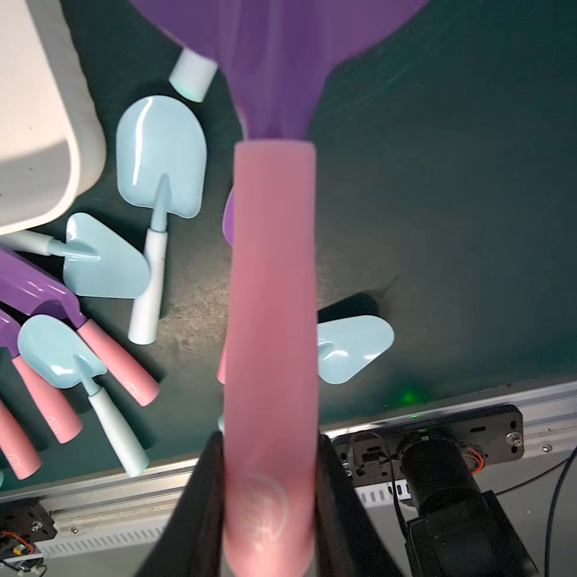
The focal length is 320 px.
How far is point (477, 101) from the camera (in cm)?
24.5
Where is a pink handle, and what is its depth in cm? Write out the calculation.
Position in the image: (136, 379)
Endpoints: (83, 325), (153, 398)
Apparent size = √((153 − 83)² + (398 − 325)²) = 101 px
Actual size ≈ 9.9 cm
Depth = focal length × actual size / apparent size = 320 × 9.9 / 101 = 31.4 cm
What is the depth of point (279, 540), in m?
0.065
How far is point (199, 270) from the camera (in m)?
0.305
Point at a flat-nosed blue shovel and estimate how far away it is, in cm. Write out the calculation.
Position in the image: (56, 351)
Endpoints: (27, 320), (142, 448)
Apparent size = √((142 − 27)² + (448 − 320)²) = 172 px
Actual size ≈ 18.3 cm
Depth = focal length × actual size / apparent size = 320 × 18.3 / 172 = 34.0 cm
